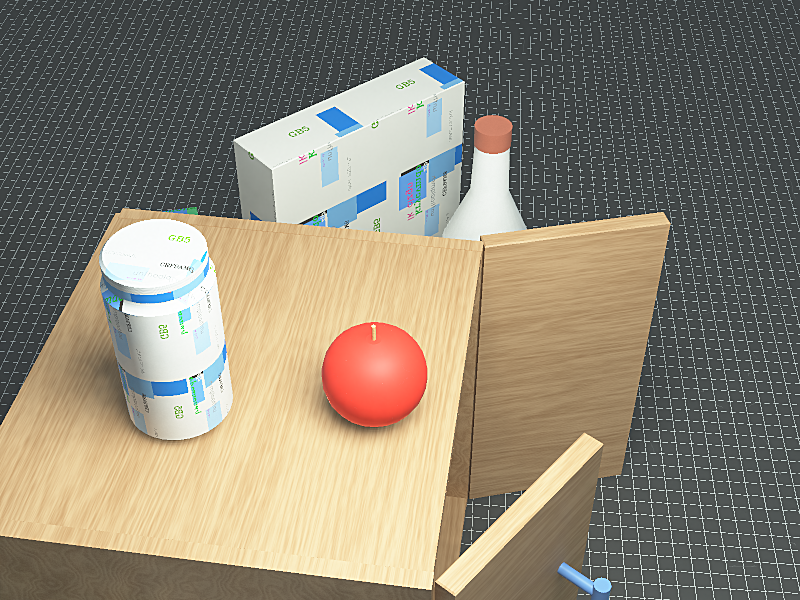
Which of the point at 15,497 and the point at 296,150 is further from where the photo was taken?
the point at 296,150

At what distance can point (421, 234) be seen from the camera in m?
1.08

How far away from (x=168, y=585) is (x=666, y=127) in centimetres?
100.9

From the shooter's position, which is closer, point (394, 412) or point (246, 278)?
point (394, 412)

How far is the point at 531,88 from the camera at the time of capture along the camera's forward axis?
1527mm

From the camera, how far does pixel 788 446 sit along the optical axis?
1065 mm

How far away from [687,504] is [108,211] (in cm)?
72.3

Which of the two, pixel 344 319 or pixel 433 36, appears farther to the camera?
pixel 433 36

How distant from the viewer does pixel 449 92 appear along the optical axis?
99.9 cm

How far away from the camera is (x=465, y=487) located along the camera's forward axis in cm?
99.7

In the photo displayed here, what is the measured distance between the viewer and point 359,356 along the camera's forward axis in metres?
0.66

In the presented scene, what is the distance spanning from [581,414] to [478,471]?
102mm

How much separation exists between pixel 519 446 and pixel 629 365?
118 mm

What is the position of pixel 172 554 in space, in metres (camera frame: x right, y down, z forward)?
(-0.124, 0.138, 0.628)

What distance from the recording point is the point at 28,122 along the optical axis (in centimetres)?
146.7

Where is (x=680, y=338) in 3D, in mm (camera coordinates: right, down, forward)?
(284, 39, 1172)

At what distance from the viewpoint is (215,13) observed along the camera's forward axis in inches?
66.14
